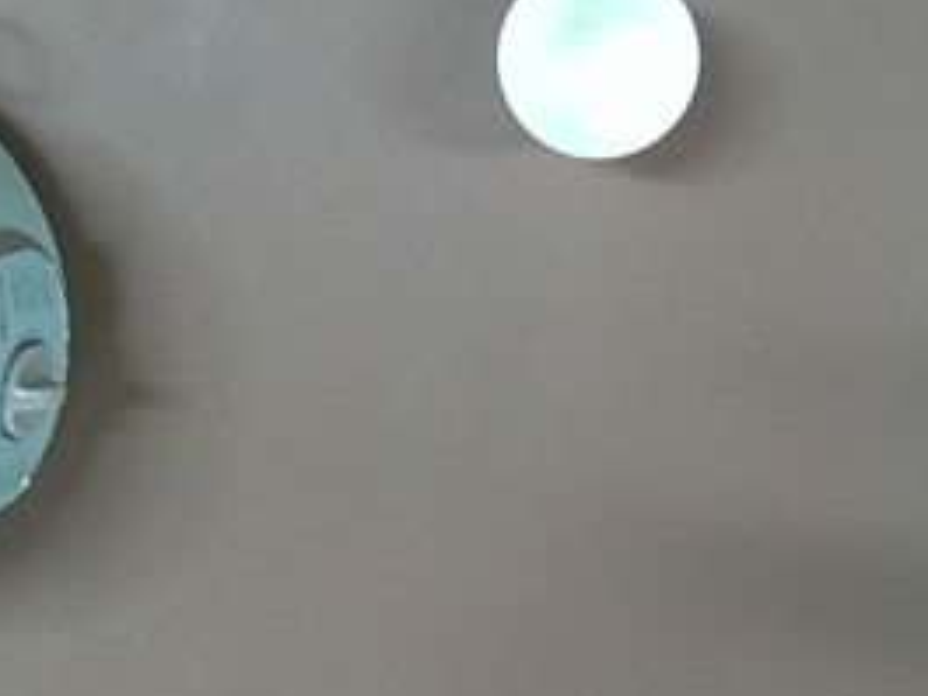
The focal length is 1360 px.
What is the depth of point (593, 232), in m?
0.615
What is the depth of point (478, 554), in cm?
63.2
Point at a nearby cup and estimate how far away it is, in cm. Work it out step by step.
Pixel: (597, 50)
Opposite edges: (499, 57), (698, 57)
Size in the image = 698 - 499 = 199 px
Physical size: about 7.8 cm
Distance = focal length * physical size / size in the image = 1360 * 7.8 / 199 = 53.3 cm
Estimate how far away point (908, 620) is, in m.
0.622
